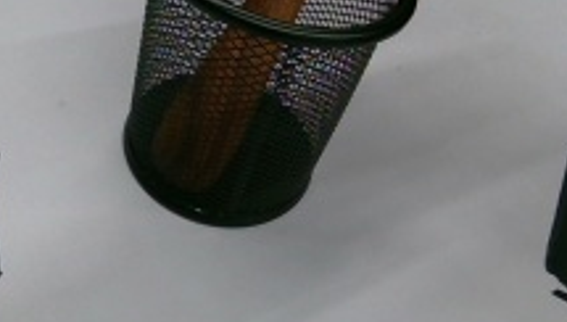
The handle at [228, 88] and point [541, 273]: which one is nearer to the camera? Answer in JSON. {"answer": "handle at [228, 88]"}
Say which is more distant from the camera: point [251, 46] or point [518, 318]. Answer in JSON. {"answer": "point [518, 318]"}
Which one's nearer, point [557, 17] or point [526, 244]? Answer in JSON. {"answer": "point [526, 244]"}
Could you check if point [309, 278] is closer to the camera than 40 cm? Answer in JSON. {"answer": true}
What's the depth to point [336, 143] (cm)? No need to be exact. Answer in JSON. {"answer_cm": 28}
